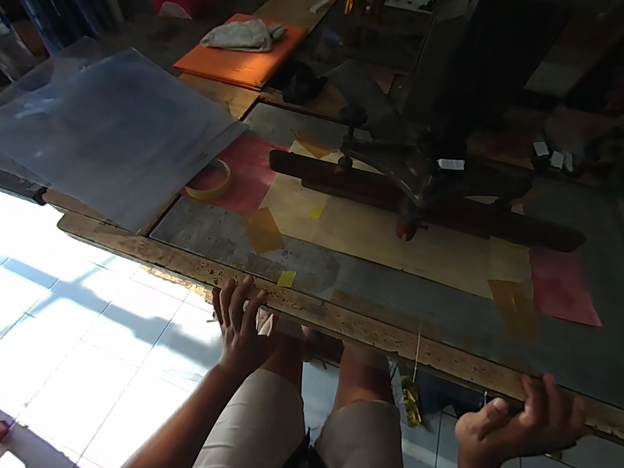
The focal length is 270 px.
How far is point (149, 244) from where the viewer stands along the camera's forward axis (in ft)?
1.414

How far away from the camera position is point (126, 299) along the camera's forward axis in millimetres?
1296

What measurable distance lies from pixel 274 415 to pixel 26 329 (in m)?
1.386

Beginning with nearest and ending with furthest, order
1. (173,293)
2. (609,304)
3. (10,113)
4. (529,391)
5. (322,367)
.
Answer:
(529,391) → (609,304) → (10,113) → (322,367) → (173,293)

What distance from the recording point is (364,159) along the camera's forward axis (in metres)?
0.391

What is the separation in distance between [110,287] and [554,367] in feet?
5.333

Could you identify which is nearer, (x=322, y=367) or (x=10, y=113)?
(x=10, y=113)

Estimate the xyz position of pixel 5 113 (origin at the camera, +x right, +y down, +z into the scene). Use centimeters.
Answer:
(-50.4, -19.8, 44.5)

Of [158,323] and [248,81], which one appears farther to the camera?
[158,323]

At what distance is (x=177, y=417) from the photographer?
0.398 meters

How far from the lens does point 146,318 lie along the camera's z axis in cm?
122.9

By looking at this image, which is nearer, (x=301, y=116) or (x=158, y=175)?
(x=158, y=175)

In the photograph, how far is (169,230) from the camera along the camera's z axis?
43.8cm

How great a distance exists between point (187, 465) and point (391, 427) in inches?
14.25

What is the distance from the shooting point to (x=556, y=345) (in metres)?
0.367

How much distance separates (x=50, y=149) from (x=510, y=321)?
79.6 cm

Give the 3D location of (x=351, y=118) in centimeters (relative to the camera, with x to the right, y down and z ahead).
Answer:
(5.2, -15.1, 35.5)

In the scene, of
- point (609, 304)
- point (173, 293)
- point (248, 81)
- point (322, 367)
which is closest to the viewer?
point (609, 304)

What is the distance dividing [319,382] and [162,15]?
1.426m

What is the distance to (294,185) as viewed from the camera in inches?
19.62

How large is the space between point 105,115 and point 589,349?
804mm

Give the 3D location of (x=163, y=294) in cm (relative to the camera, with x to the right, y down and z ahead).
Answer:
(-71.8, 29.3, 130.4)

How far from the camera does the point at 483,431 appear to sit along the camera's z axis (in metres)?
0.353
